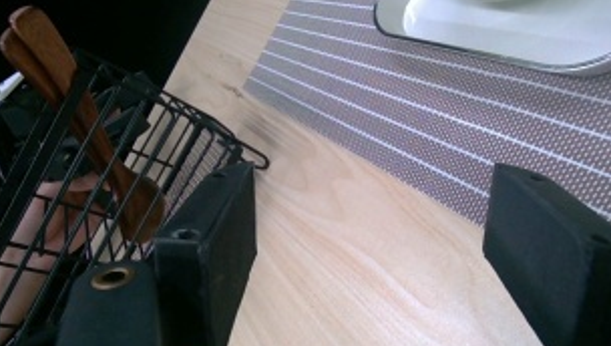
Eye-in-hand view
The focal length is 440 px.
Given the spot at pixel x=587, y=296 and the wooden utensils at x=51, y=55, the farther one from the lens is the wooden utensils at x=51, y=55.
Seen from the camera, the spot at pixel x=272, y=121 lies at a depth of 33 cm.
Looking at the spot at pixel x=230, y=41 and the spot at pixel x=447, y=119, the camera sits closer to the spot at pixel x=447, y=119.
The distance of the spot at pixel x=272, y=121 from the wooden utensils at x=51, y=55 is about 15 cm.
The distance between the lens and the spot at pixel x=45, y=33 is 21 cm.
The distance separating the spot at pixel x=587, y=296 and the spot at pixel x=230, y=41 is roughly 43 cm.
The estimated depth of the spot at pixel x=382, y=196 from the camera is 22 cm.
Looking through the camera, the spot at pixel x=286, y=332 is about 24 cm away.
